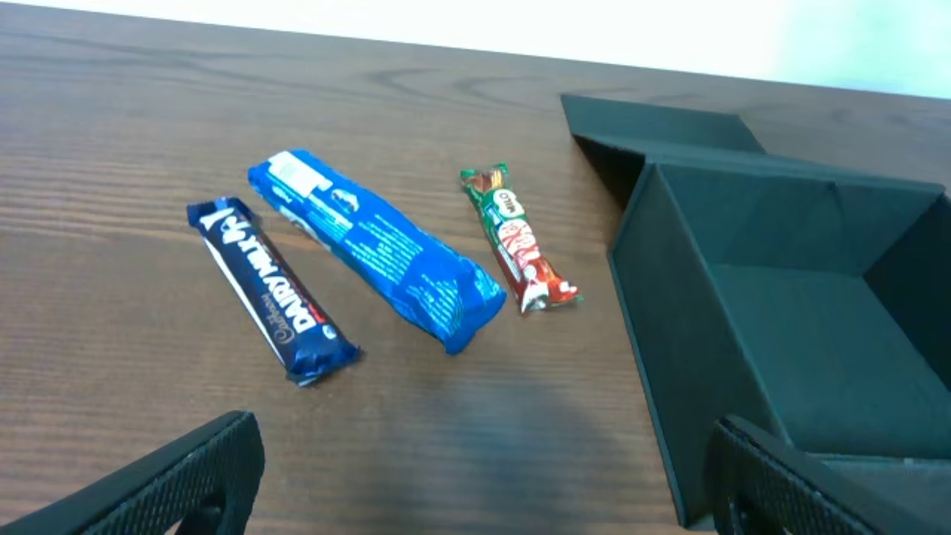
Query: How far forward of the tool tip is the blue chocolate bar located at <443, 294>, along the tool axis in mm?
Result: 153 mm.
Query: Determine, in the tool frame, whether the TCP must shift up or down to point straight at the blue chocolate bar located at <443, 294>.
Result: Down.
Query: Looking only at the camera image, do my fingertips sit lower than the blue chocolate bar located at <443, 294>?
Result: Yes.
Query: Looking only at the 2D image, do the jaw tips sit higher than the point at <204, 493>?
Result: Yes.
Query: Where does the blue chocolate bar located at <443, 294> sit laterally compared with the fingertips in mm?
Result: 18 mm to the left.
